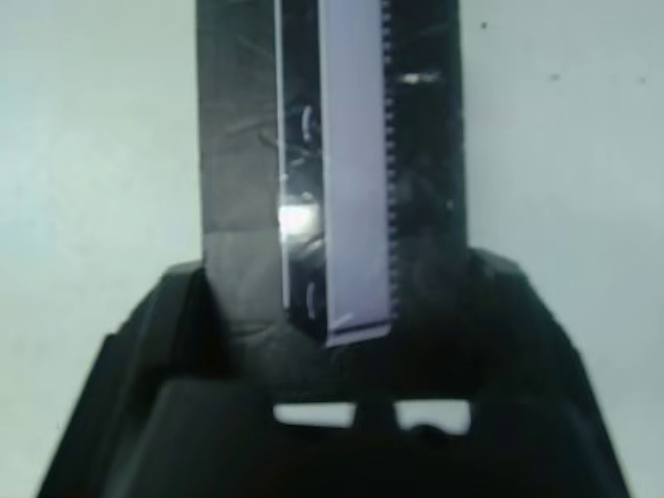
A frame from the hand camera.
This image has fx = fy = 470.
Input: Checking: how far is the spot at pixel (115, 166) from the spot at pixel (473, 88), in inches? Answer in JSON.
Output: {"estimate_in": 4.9}
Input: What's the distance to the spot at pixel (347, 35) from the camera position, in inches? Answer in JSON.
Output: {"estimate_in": 4.0}
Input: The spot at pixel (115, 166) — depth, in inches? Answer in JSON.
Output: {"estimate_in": 6.0}
